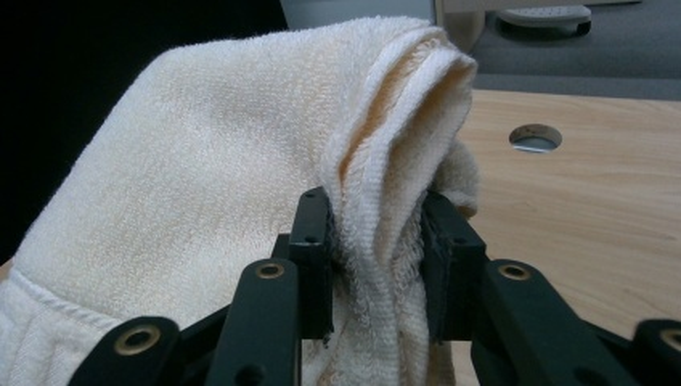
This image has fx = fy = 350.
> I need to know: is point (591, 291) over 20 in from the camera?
no
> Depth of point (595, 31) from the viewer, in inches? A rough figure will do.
about 60 in
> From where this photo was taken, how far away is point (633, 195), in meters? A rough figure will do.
about 0.29 m
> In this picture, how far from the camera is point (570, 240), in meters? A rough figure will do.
about 0.28 m
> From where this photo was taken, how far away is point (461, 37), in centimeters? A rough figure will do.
about 155 cm
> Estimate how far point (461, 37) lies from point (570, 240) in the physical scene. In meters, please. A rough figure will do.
about 1.51 m
